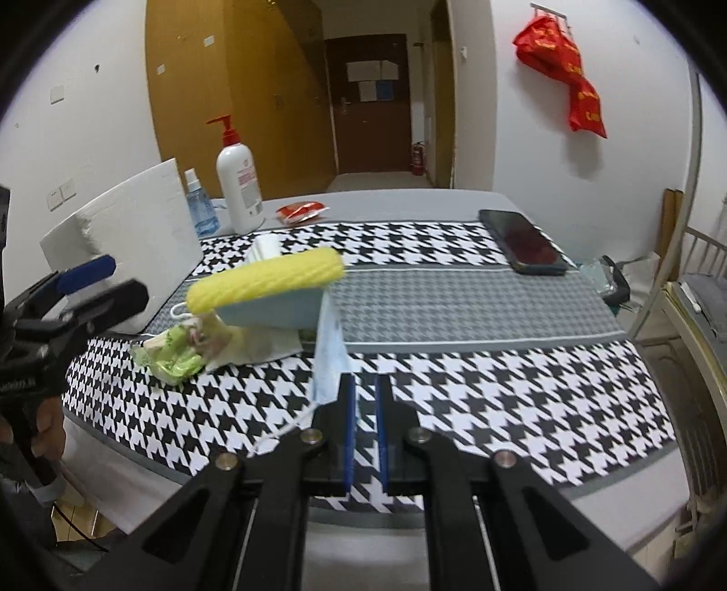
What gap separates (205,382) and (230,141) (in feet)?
1.136

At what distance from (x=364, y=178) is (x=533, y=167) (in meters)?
2.651

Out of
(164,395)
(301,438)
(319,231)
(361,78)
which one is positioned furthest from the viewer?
(361,78)

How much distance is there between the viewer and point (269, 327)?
0.698 ft

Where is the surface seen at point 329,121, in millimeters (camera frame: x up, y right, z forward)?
(2416, -448, 2979)

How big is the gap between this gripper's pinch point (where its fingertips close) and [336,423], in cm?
4.7

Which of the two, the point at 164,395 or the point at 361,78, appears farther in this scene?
the point at 361,78

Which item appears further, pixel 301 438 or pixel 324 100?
pixel 324 100

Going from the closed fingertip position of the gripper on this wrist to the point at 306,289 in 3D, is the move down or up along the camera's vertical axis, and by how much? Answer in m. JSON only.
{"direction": "up", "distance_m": 0.050}

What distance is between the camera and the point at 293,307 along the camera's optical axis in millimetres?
198

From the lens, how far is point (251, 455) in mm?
150

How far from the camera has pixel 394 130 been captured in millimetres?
3140

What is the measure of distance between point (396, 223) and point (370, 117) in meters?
3.579

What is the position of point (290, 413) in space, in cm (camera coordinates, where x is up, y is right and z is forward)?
(-7.0, -4.9, 17.4)

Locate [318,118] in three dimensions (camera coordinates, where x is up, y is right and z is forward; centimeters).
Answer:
(212.0, -50.2, 253.9)

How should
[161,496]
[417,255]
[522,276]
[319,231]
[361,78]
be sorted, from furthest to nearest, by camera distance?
1. [361,78]
2. [319,231]
3. [417,255]
4. [522,276]
5. [161,496]

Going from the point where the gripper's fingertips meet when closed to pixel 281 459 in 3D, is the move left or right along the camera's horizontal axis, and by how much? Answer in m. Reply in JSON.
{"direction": "left", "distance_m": 0.023}

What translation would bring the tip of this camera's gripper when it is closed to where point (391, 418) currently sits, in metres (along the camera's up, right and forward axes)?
(0.001, 0.008, -0.043)

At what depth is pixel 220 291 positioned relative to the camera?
0.169 m

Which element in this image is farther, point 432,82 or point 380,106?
point 380,106

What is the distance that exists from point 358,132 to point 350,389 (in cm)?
391.4

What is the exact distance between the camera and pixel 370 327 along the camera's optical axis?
0.761 ft

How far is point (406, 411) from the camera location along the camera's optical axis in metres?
0.089

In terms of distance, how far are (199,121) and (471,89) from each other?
1525mm

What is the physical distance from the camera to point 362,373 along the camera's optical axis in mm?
197

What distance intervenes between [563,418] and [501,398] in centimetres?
5.1

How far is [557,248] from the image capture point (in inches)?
11.81
